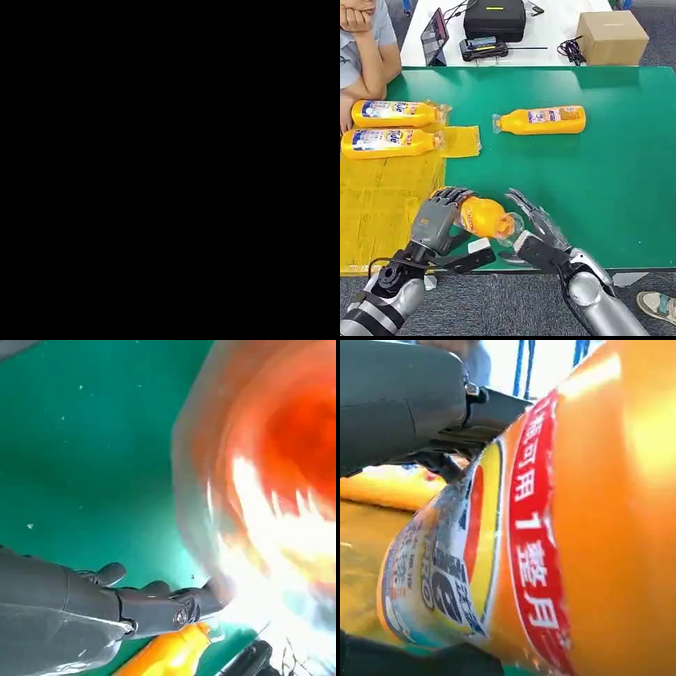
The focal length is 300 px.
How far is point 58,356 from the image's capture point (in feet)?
0.643

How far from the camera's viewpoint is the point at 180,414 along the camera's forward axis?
277mm

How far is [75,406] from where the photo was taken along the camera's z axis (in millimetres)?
218

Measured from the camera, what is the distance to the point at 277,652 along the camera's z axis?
2.951 ft

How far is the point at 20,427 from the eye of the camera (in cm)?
20.3

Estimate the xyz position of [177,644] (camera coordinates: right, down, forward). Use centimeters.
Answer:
(1.3, 19.0, 42.1)

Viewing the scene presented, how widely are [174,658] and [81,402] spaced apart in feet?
1.141

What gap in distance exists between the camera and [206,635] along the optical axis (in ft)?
1.444

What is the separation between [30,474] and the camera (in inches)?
8.78

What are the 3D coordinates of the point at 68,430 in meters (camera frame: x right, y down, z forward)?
(-0.074, -0.058, 0.224)

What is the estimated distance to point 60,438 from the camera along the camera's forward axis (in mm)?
224

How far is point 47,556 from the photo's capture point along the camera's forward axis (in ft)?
0.878

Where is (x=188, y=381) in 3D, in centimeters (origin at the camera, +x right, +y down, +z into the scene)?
(1.7, -11.1, 26.5)
